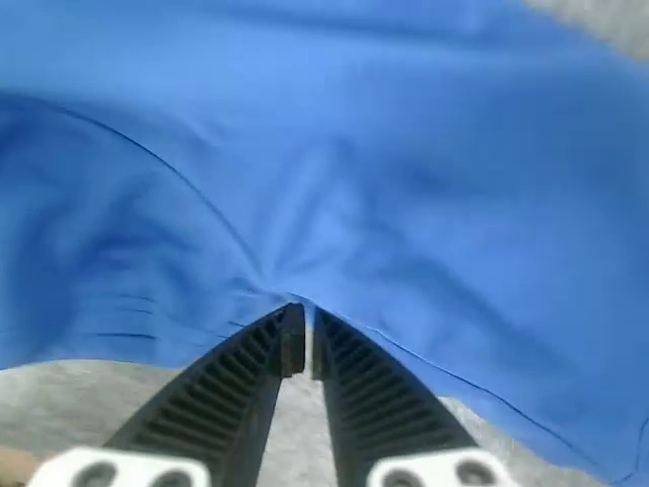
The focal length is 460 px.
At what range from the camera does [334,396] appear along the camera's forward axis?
9.6cm

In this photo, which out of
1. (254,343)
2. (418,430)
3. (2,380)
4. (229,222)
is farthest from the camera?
(2,380)

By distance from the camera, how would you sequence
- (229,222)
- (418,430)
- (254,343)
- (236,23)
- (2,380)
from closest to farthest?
(418,430) → (254,343) → (236,23) → (229,222) → (2,380)

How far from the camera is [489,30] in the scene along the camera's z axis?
149mm

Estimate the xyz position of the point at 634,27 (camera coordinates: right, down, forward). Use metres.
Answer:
(0.099, -0.071, 0.150)

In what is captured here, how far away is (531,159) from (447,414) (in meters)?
0.111

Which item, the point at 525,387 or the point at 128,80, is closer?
the point at 128,80

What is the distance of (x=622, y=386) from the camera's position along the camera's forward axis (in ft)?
0.659

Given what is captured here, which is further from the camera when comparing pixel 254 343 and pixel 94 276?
pixel 94 276

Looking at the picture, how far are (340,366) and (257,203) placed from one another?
0.274 feet

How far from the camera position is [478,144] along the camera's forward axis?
0.161m

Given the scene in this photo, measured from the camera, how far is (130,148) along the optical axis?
0.163 meters

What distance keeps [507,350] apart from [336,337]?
10.0cm

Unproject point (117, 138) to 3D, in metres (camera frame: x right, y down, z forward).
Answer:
(-0.077, -0.037, 0.162)

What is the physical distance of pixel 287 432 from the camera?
0.724 ft

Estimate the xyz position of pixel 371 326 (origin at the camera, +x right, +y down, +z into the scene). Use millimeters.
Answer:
(15, 32, 180)

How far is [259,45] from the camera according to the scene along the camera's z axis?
0.151 meters

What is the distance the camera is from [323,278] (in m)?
0.176

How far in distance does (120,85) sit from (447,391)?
16.8 cm

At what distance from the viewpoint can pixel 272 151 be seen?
0.536 ft

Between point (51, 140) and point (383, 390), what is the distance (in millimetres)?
143

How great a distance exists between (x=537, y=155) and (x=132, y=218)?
0.151 m

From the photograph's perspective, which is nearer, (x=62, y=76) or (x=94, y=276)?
(x=62, y=76)
